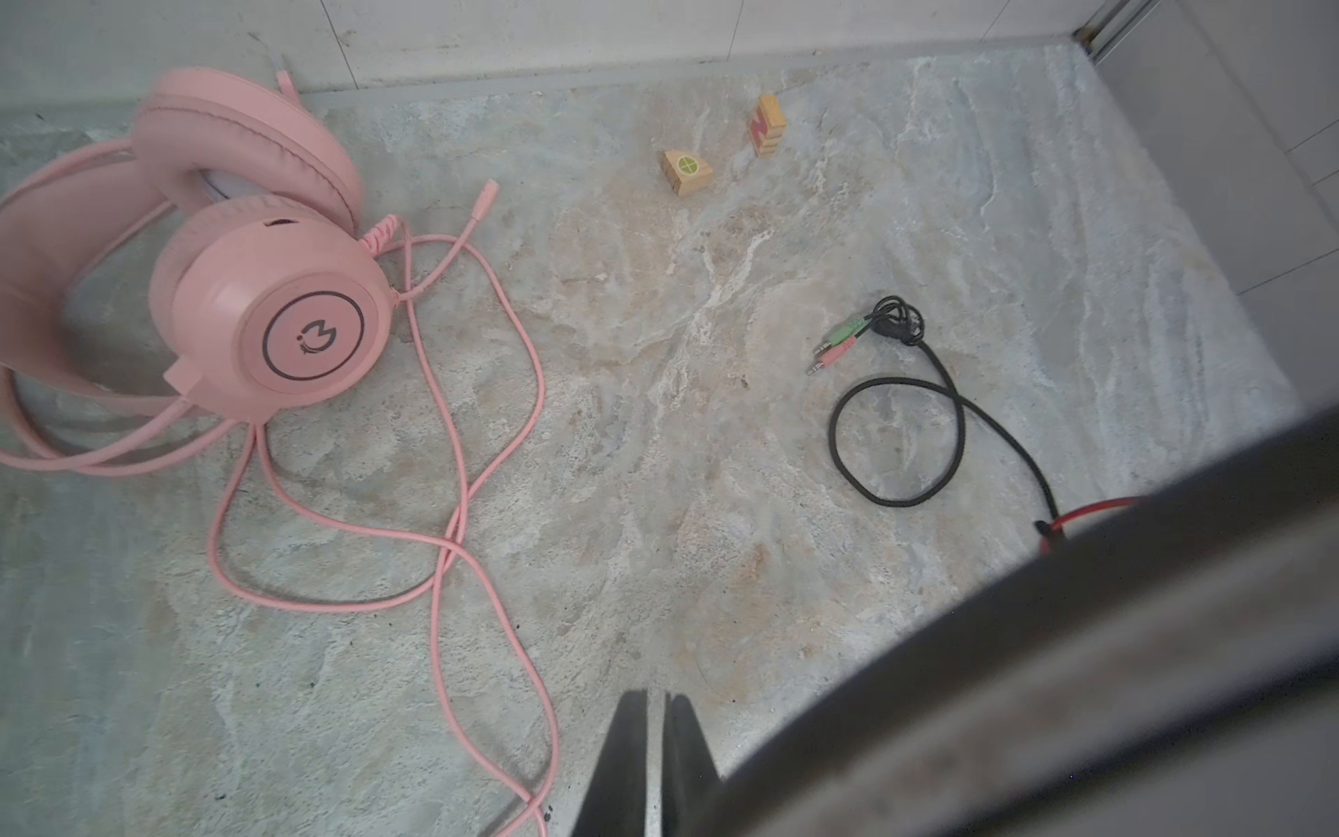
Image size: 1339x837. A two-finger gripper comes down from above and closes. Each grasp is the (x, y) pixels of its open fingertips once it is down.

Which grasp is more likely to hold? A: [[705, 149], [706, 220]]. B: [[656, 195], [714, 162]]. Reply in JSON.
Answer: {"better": "B", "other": "slips"}

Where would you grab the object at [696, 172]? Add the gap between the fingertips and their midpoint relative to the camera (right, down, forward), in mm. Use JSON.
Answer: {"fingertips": [[649, 162], [721, 187]], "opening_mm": 61, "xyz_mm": [31, -206, 380]}

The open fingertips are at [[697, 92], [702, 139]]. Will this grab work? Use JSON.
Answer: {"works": false, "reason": "misses"}

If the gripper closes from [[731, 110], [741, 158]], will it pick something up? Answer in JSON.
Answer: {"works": false, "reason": "misses"}

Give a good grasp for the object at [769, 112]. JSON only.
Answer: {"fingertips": [[732, 134], [789, 130]]}

